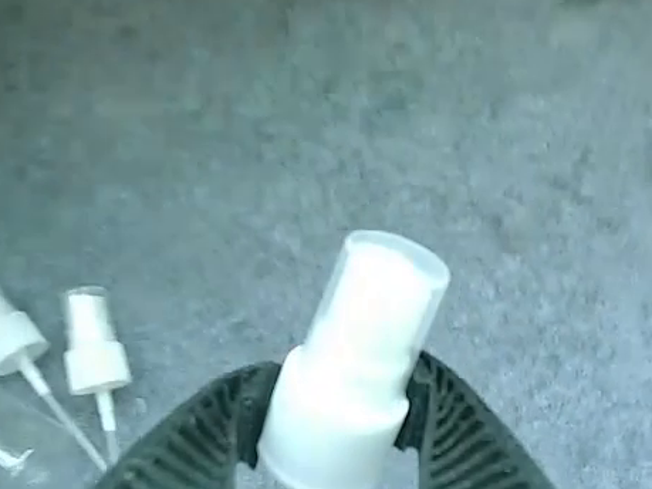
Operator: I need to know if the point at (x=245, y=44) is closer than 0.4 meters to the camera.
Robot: Yes.
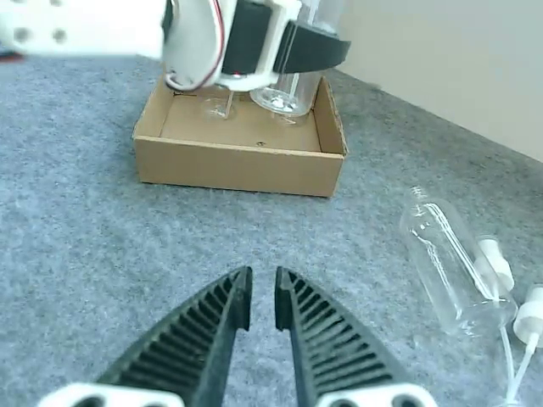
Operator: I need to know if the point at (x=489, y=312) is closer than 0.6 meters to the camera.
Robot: Yes.
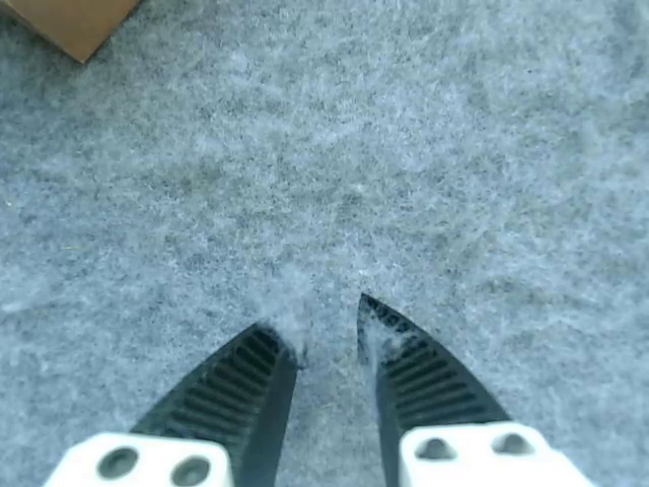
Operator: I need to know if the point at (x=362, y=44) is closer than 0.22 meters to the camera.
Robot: Yes.
